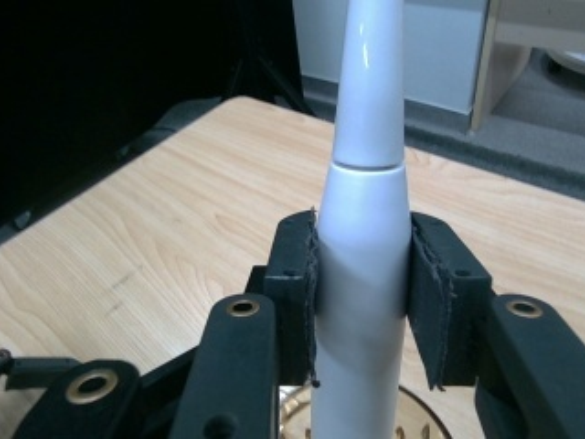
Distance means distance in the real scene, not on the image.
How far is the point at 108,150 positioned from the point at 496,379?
143.5 centimetres

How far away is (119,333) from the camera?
12.06 inches

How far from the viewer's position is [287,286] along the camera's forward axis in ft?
0.245

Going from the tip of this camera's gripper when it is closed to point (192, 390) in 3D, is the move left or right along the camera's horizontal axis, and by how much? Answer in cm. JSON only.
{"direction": "left", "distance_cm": 3.1}

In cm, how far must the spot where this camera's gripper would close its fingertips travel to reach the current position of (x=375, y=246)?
2.6

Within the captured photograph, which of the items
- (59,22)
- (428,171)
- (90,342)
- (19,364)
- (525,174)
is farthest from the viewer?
(525,174)

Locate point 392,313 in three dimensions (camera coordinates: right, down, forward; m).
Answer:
(0.024, 0.022, 0.092)

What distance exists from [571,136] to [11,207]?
1.744m

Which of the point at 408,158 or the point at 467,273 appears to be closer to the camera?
the point at 467,273

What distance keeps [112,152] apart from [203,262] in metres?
1.155

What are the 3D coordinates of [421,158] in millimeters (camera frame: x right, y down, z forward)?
(131, -62, 392)

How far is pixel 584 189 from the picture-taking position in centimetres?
108.2

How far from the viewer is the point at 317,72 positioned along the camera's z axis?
161.7 centimetres

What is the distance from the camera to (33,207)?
127.1cm

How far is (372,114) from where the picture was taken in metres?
0.081

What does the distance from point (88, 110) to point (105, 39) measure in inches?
8.34

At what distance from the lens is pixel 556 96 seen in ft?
4.581

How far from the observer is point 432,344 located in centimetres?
7.8

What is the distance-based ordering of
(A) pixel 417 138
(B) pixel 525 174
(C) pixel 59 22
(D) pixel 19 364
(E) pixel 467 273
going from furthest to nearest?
1. (A) pixel 417 138
2. (B) pixel 525 174
3. (C) pixel 59 22
4. (D) pixel 19 364
5. (E) pixel 467 273

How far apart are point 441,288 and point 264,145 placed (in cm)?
39.5

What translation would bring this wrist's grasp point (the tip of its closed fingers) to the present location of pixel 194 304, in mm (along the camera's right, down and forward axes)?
(-93, 57, 201)

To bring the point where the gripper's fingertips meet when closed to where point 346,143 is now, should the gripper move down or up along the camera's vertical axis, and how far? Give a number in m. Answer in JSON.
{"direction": "up", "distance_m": 0.025}

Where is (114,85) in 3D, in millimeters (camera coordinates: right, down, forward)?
(-543, -413, 1260)

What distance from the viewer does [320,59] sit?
5.162 ft

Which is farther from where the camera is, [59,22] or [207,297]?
[59,22]

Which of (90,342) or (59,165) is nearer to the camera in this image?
(90,342)

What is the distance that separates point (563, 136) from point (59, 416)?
1.531 m
